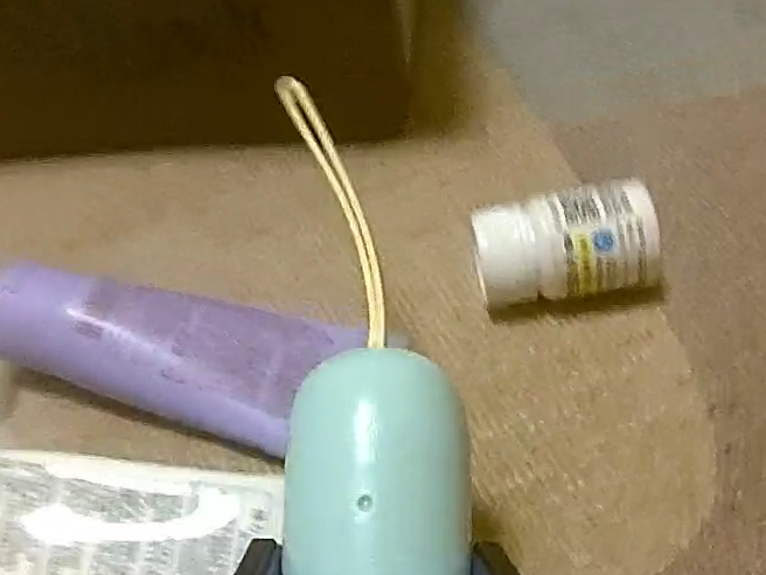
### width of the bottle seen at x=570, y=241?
1.1 in

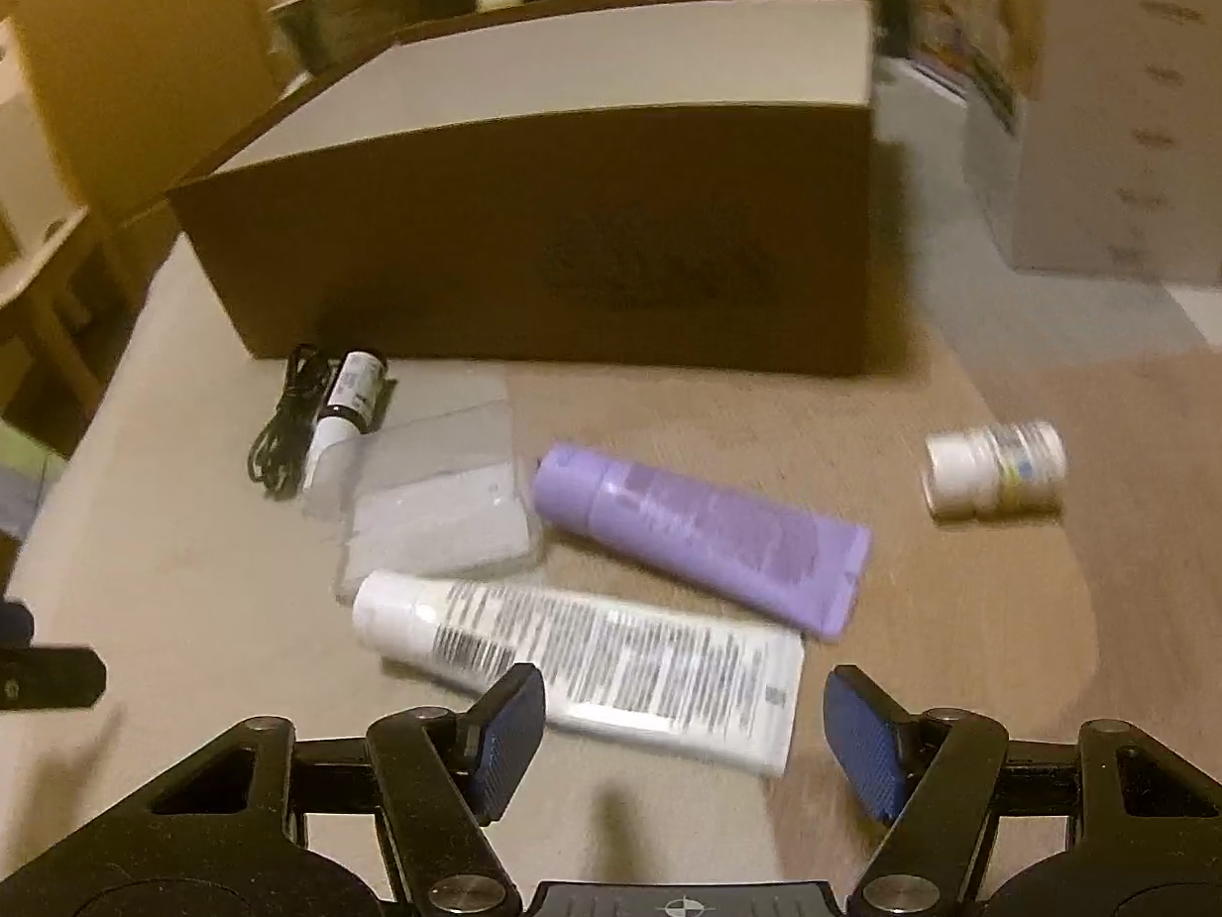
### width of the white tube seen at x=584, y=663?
1.6 in

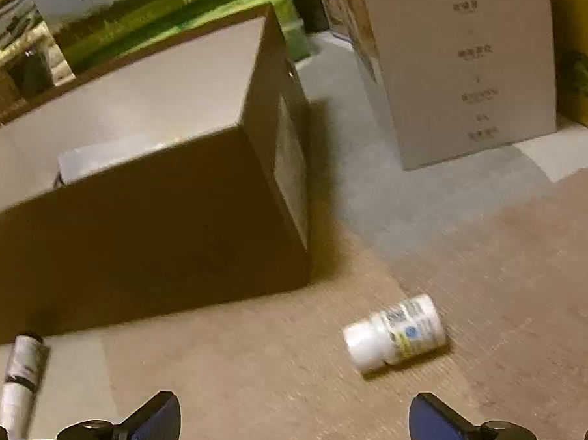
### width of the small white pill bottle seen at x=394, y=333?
1.2 in

